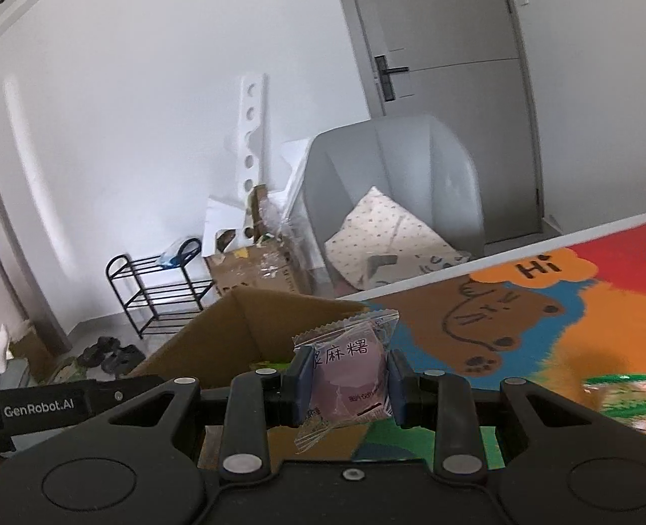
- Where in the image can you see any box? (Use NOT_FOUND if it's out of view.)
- column 242, row 331
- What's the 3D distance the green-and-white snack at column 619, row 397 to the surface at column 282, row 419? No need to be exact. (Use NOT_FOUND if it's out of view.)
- roughly 254 millimetres
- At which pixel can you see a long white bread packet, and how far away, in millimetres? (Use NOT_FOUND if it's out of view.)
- NOT_FOUND
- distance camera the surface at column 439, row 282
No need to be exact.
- About 459 millimetres.
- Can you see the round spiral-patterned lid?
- no
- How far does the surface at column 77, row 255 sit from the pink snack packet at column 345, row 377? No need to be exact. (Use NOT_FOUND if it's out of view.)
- Approximately 2551 millimetres.
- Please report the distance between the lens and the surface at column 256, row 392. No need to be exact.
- Approximately 86 millimetres.
